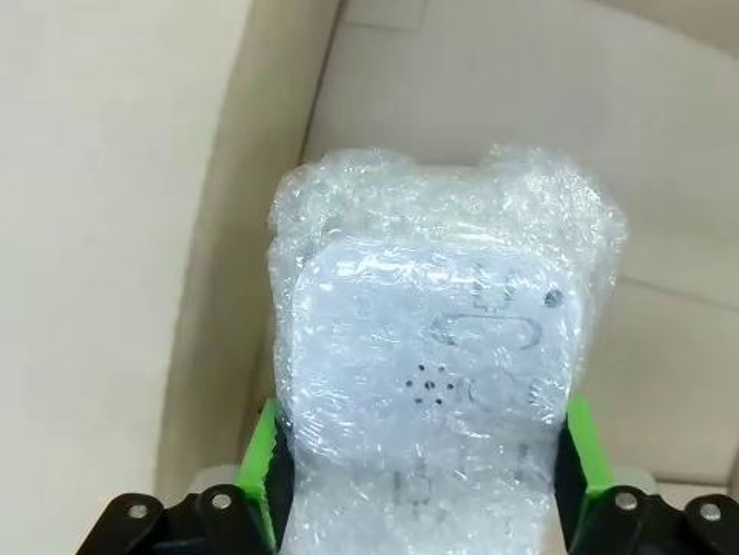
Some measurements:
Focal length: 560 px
1. Distance of point column 253, row 356 from the lens?
Around 229 mm
2. Distance of point column 616, row 159 from the lens?
Around 228 mm
3. Distance of the bubble-wrapped clock at column 435, row 386 from the lens?
Around 132 mm
4. Distance of the box at column 408, row 48 from the lens?
Around 229 mm
5. Distance of point column 647, row 19 from the lens?
Around 220 mm
6. Distance of point column 309, row 386 from the lens?
Around 134 mm
